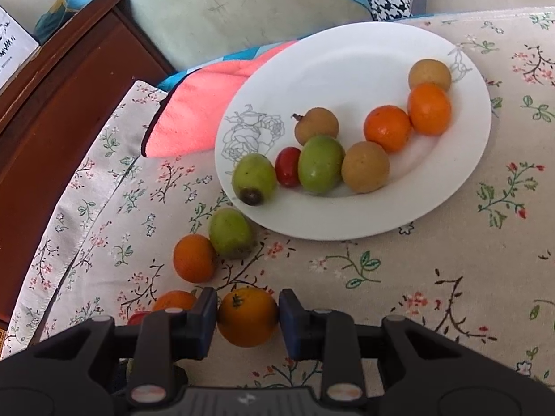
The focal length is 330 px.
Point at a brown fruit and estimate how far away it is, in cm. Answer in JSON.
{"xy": [366, 166], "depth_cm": 17.1}
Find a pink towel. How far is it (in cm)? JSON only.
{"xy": [184, 125], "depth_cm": 30.8}
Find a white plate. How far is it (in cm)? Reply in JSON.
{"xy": [353, 69], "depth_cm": 24.2}
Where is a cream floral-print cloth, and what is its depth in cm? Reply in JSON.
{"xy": [505, 269], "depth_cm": 12.5}
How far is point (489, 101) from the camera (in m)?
0.155
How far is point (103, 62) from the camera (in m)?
0.396
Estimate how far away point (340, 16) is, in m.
0.318
